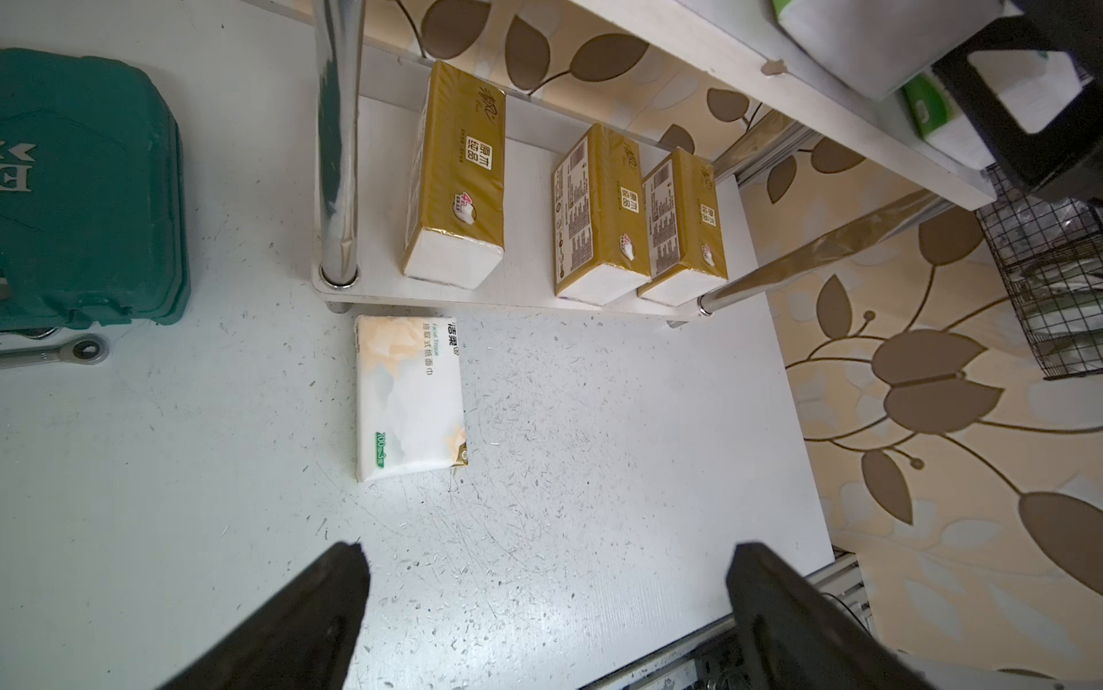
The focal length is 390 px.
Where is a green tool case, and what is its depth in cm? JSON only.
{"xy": [93, 245], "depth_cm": 26.2}
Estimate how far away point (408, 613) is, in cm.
34.1
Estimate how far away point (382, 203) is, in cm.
36.2
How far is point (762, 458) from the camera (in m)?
0.62
